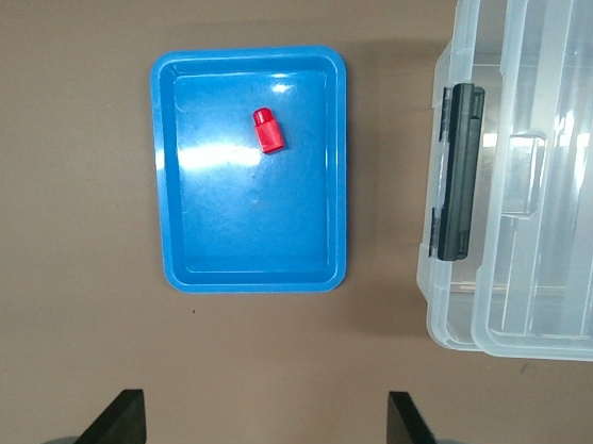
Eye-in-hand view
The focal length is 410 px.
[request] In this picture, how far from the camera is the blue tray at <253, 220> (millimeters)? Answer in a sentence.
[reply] In this image, the depth of the blue tray at <253, 220> is roughly 608 millimeters.
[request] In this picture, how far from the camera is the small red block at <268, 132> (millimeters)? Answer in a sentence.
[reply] In this image, the depth of the small red block at <268, 132> is roughly 557 millimeters.
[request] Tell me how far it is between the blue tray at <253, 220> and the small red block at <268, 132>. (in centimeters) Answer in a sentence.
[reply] The blue tray at <253, 220> and the small red block at <268, 132> are 12.8 centimeters apart.
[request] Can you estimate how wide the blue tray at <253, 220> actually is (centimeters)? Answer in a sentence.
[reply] The blue tray at <253, 220> has a width of 26.2 centimeters.
